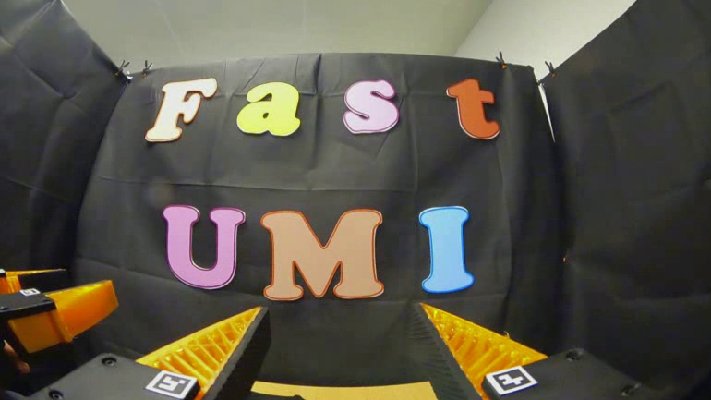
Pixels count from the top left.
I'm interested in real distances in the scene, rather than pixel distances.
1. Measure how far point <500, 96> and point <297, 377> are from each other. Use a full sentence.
Measured in 3D, the distance from point <500, 96> to point <297, 377> is 130.4 cm.
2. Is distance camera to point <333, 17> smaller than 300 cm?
Yes
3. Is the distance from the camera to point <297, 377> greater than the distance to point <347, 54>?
No
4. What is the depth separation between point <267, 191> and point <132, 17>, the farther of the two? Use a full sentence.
The distance from the camera to point <132, 17> minus the distance to point <267, 191> comes out to 48.3 cm.
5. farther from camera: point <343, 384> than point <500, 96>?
No
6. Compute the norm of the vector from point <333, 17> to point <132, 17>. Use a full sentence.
Going straight from point <333, 17> to point <132, 17> covers 156.0 cm.
